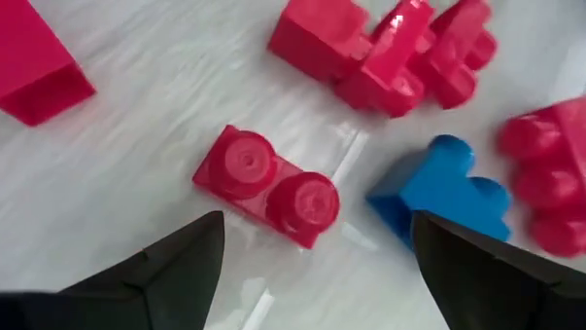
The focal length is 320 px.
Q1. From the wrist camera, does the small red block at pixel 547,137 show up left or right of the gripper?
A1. For the small red block at pixel 547,137, it's right.

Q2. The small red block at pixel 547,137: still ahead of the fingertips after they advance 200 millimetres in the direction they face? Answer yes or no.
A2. No

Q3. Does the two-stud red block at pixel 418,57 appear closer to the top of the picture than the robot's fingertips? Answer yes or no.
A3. Yes.

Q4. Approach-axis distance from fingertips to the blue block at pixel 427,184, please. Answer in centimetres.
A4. 5.2 centimetres.

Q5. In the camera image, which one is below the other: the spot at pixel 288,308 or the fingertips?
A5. In the camera image, the spot at pixel 288,308 is below the fingertips.

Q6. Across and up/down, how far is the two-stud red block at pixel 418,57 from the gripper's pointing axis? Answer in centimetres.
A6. The alignment correction needed for the two-stud red block at pixel 418,57 in the gripper frame is 6.2 centimetres to the right and 5.6 centimetres up.

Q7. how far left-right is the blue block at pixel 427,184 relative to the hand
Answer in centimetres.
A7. 6.0 centimetres to the right to line up with the blue block at pixel 427,184.

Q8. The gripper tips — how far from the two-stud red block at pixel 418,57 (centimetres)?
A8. roughly 12.3 centimetres

